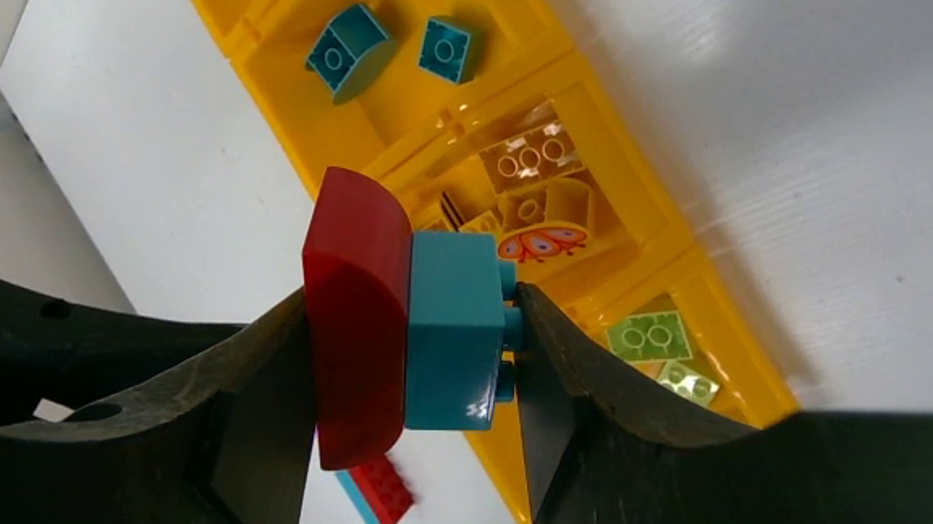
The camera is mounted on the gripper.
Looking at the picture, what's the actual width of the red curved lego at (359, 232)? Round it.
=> 2 cm
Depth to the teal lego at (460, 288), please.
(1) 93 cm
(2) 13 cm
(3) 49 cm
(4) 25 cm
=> (2) 13 cm
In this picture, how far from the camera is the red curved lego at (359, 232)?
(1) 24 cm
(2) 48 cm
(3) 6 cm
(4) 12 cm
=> (4) 12 cm
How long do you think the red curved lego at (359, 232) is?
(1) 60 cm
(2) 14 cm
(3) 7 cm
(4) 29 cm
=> (3) 7 cm
